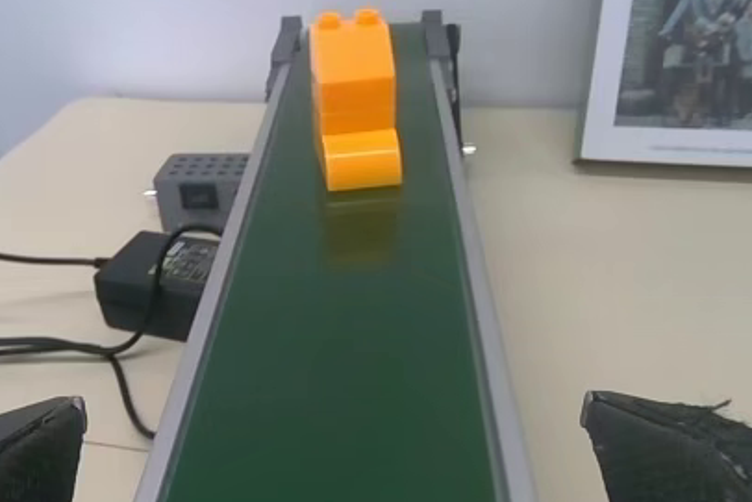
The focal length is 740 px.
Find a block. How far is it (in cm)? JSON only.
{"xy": [354, 100], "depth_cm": 30.5}
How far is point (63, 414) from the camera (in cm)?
9.3
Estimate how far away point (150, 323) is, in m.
0.368
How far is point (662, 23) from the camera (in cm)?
44.6
